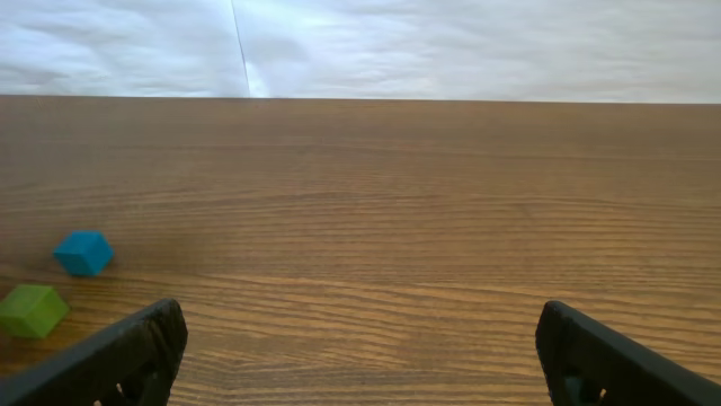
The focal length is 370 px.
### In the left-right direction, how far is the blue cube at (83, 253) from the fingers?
It's 0.228 m to the left.

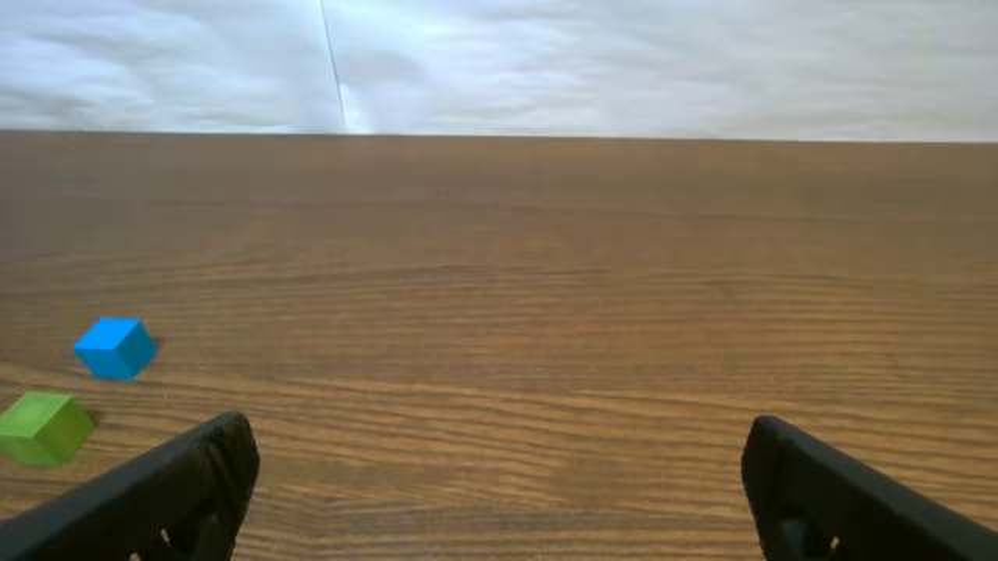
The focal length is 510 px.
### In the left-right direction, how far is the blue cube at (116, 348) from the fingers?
It's 0.228 m to the left.

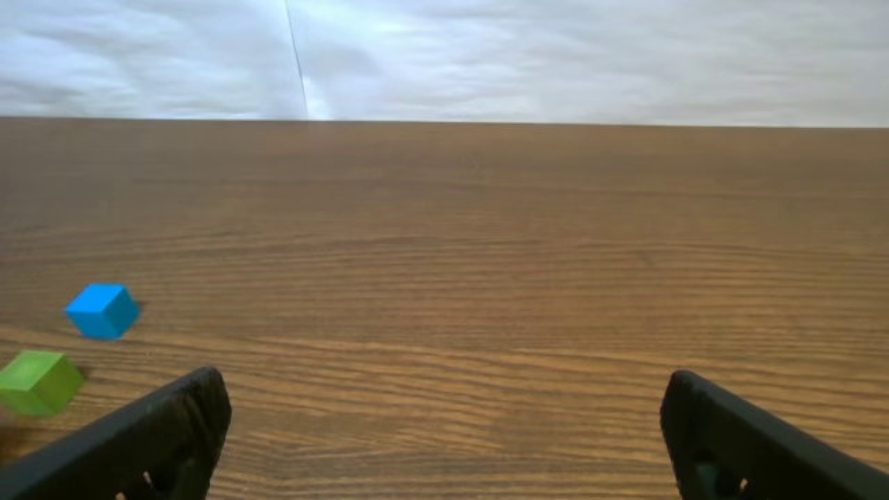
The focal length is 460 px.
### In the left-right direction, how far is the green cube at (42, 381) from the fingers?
It's 0.226 m to the left.

